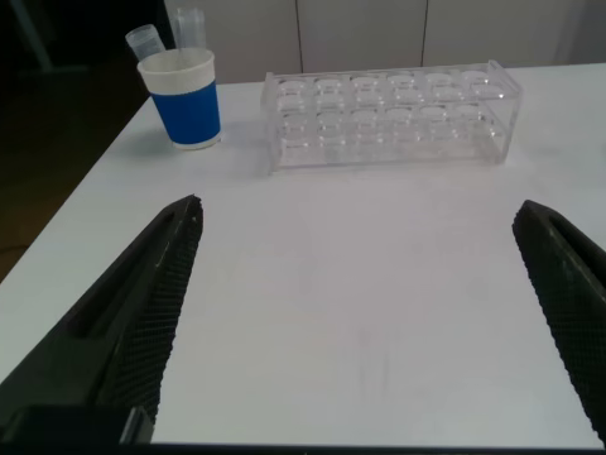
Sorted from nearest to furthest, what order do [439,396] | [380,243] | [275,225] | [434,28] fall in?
[439,396] < [380,243] < [275,225] < [434,28]

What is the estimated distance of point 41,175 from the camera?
6.535 ft

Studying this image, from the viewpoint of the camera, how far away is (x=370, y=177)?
39.5cm

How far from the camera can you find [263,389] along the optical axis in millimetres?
243

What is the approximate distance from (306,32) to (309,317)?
1239mm

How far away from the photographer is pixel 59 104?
8.578 ft

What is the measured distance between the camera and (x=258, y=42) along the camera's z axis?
1.256m

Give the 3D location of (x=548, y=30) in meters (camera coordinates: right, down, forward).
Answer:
(0.634, -0.507, 1.017)

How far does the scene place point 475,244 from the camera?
1.033ft

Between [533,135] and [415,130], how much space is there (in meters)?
0.146

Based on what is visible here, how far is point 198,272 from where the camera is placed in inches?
12.61

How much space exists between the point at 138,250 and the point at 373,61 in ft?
4.549

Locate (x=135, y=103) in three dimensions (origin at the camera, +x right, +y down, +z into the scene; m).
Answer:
(-1.026, -0.764, 2.542)

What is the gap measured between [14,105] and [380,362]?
3.197 meters

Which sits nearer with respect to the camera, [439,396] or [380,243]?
[439,396]

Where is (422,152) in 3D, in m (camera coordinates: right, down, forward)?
(0.120, -0.075, 0.405)

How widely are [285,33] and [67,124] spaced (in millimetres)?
1697

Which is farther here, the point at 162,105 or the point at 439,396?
the point at 162,105

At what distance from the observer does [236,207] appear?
1.242ft

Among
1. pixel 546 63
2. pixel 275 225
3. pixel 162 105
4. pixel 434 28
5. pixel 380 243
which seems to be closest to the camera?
pixel 380 243

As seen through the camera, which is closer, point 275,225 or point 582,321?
point 582,321

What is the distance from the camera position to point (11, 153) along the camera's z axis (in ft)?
7.166

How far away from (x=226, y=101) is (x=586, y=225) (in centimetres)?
44.5
